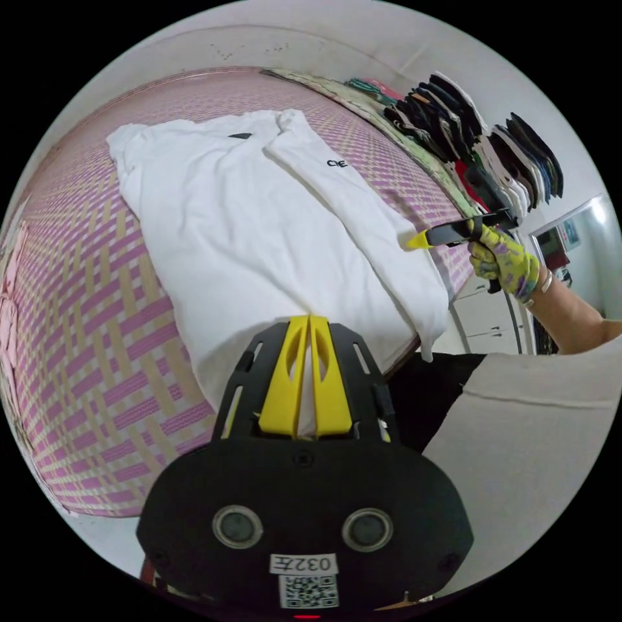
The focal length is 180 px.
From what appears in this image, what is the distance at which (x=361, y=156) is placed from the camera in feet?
1.272

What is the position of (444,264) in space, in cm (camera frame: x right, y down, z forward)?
(32.2, -13.1, 37.1)

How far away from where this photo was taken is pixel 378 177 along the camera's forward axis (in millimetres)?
378

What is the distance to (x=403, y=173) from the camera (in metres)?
0.460

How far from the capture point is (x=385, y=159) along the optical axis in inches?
17.75

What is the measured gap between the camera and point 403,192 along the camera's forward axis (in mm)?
404

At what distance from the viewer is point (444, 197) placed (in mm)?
570

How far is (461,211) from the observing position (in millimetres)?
584

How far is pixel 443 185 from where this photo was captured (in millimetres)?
577

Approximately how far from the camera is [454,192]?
1.899 ft
